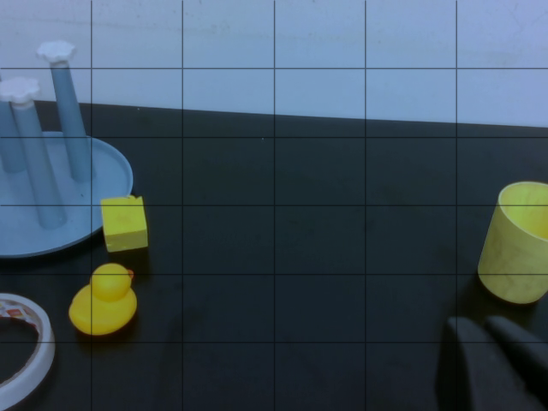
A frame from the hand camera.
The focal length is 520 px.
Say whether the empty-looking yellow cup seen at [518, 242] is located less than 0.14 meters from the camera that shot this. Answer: No
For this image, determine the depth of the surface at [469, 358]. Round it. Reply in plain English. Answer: The surface at [469, 358] appears at a camera distance of 0.09 meters.
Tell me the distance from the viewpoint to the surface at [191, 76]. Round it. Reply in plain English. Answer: In camera coordinates, the surface at [191, 76] has a depth of 0.50 meters.
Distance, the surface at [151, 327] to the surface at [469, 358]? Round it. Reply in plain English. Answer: The Euclidean distance from the surface at [151, 327] to the surface at [469, 358] measures 0.27 meters.
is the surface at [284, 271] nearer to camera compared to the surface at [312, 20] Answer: Yes
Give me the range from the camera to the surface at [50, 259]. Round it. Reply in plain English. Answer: As far as I can tell, the surface at [50, 259] is 0.36 meters from the camera.
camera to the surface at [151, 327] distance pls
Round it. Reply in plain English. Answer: Seen from the camera, the surface at [151, 327] lies at a depth of 0.33 meters.
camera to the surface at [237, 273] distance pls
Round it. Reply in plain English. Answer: The surface at [237, 273] sits 0.37 meters from the camera.
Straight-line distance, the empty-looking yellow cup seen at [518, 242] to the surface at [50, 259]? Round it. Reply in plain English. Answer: A string stretched from the empty-looking yellow cup seen at [518, 242] to the surface at [50, 259] would measure 0.32 meters.
